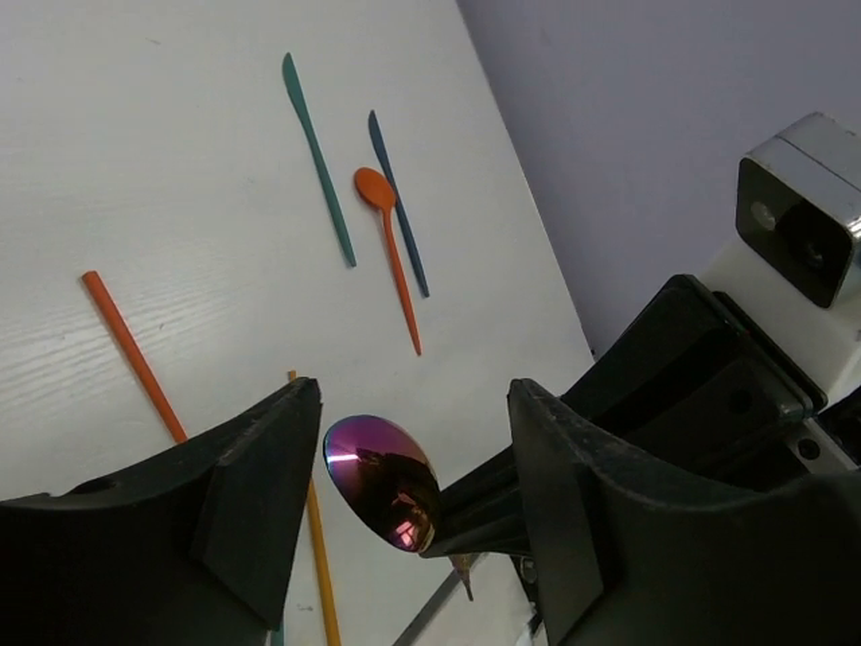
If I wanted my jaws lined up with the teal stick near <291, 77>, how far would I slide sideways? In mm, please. 112 mm left.
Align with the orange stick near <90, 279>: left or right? Left.
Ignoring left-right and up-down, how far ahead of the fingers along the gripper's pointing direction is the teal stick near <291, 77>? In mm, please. Approximately 355 mm.
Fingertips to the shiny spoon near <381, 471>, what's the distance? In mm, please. Approximately 28 mm.
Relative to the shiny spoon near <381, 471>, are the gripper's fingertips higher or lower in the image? Higher.
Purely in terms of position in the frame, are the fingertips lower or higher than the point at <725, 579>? Higher.
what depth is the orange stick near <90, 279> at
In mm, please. Approximately 282 mm.
